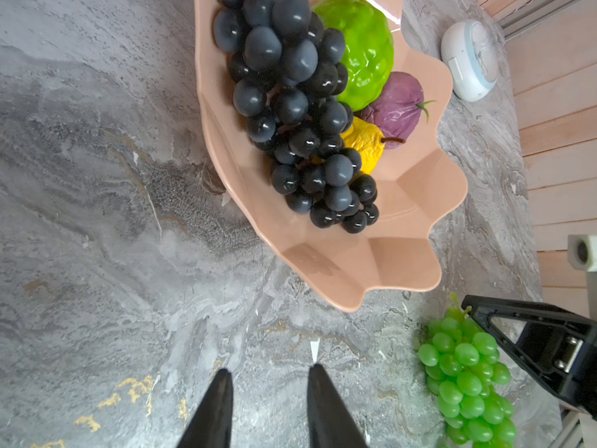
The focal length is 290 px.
**Question:** How much must you move, and which ways, to put your fingers on the bumpy lime-green fruit at (348, 14) (meters)?
**Answer:** right: 0.054 meters, up: 0.112 meters and forward: 0.162 meters

**Question:** From the tips of the fingers, how far is it to the fruit bowl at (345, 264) (meters)?
**Answer:** 0.124 meters

